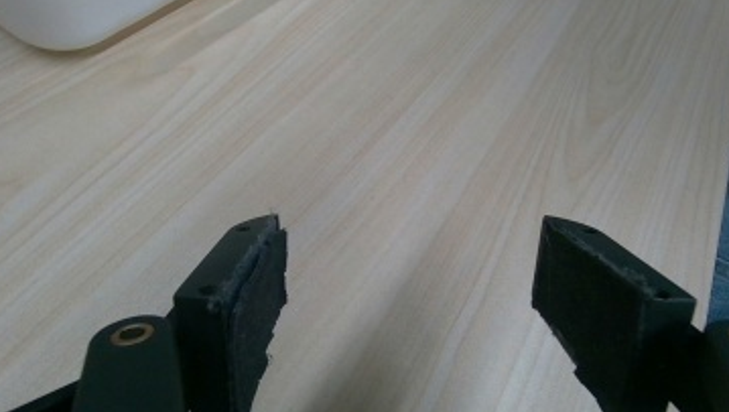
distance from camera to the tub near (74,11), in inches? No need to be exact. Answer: About 7 inches
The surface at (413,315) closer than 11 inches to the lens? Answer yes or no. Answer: Yes
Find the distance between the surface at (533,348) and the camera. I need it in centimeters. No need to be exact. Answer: About 15 centimeters
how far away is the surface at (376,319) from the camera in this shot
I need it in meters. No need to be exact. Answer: About 0.15 meters
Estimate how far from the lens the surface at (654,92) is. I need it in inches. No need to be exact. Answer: About 10 inches
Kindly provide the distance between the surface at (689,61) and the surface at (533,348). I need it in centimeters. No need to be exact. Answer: About 22 centimeters
